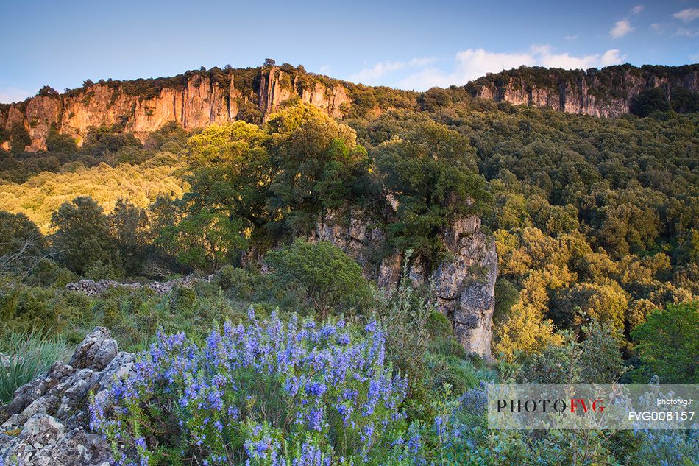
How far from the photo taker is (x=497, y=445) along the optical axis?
2404 millimetres

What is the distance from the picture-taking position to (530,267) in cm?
4453

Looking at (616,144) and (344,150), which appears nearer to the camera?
(344,150)

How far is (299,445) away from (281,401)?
2.06ft

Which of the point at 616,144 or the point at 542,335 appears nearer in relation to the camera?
the point at 542,335

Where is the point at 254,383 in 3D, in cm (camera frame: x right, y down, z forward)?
(-65, 102, 273)

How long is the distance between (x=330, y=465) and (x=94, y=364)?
209 centimetres

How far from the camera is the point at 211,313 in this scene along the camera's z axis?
8.98 m

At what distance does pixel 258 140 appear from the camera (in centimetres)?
2736

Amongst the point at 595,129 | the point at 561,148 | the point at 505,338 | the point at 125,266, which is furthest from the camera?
the point at 595,129

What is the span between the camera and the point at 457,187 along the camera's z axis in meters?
18.8

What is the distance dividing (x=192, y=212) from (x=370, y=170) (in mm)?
11043

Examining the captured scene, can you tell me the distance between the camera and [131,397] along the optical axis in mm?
2359

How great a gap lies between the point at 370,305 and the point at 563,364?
303 inches

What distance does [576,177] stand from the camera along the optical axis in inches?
2131

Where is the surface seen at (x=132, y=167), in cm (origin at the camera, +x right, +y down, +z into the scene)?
(-2941, -889, 5462)

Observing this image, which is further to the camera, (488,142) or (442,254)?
(488,142)

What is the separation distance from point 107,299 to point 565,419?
12320 mm

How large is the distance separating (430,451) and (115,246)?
25135 millimetres

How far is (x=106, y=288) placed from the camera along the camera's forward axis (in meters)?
15.4

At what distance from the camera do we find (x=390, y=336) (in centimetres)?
472

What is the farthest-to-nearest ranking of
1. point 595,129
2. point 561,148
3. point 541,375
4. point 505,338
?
point 595,129 → point 561,148 → point 505,338 → point 541,375

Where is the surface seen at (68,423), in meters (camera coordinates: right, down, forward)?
(-1.69, 1.15, 2.42)
